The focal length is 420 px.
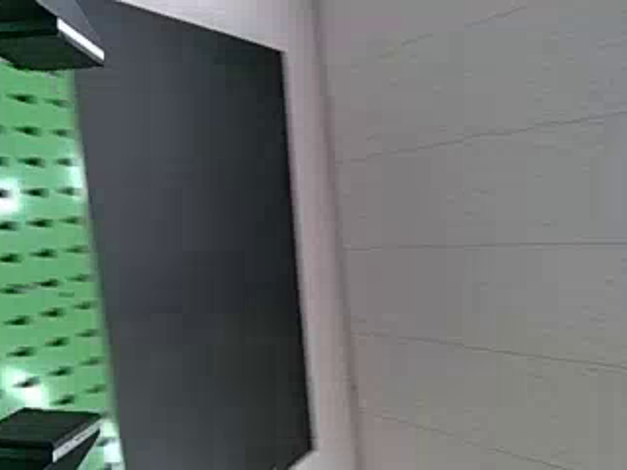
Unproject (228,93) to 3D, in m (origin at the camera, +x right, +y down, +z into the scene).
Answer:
(-0.214, -0.358, 1.066)

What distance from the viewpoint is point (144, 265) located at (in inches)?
34.91

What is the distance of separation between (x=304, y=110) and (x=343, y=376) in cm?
91.4

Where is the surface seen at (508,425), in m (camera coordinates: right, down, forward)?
(0.553, 0.542, 1.185)

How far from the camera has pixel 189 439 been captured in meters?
0.96

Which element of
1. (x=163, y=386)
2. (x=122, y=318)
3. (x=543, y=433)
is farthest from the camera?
(x=543, y=433)

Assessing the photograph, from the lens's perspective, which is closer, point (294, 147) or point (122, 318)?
point (122, 318)

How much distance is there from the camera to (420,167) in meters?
1.26

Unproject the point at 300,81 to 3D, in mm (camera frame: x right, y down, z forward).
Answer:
(-40, -490, 1348)

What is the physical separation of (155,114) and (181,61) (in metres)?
0.15

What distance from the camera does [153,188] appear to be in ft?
2.97

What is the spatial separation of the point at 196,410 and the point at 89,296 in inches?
16.01

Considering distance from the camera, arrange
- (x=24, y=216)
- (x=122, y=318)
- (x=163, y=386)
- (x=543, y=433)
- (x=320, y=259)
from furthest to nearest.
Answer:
(x=320, y=259), (x=543, y=433), (x=163, y=386), (x=122, y=318), (x=24, y=216)

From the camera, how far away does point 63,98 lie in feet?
2.34

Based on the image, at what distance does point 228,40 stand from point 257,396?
0.93 meters

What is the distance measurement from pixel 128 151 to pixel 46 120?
18.2 cm

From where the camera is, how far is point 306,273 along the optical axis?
133.9cm

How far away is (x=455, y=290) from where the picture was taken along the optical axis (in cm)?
123.4

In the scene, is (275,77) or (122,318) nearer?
(122,318)

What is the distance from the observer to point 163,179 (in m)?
0.92

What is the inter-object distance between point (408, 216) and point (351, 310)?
1.311 feet

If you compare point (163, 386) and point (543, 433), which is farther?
point (543, 433)

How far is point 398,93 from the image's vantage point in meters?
1.27
